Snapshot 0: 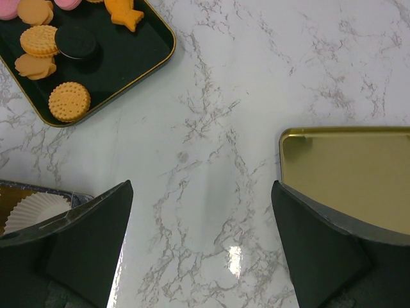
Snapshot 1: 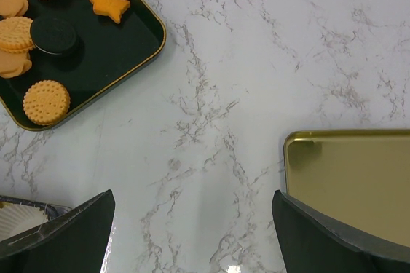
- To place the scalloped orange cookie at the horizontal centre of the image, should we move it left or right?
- Right.
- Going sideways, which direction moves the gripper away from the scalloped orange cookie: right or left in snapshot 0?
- Right.
